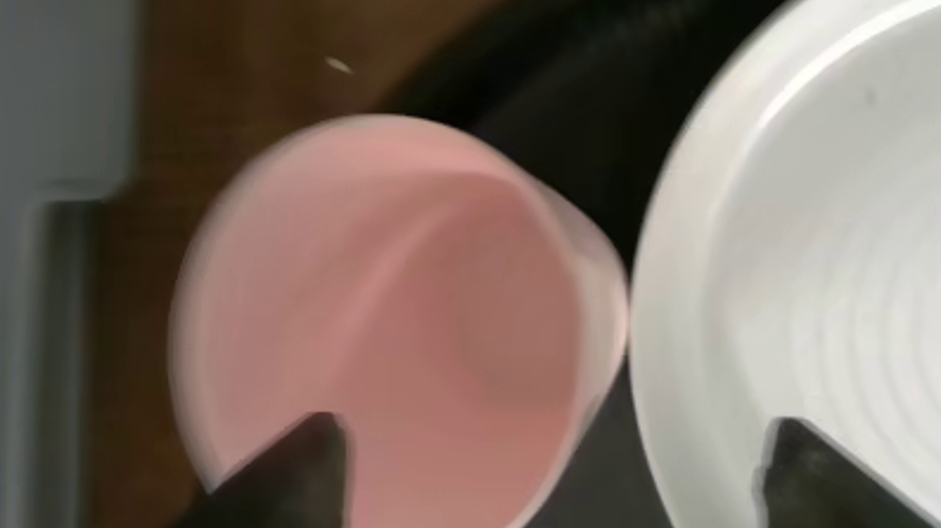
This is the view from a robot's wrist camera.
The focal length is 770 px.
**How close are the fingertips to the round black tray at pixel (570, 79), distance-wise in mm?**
132

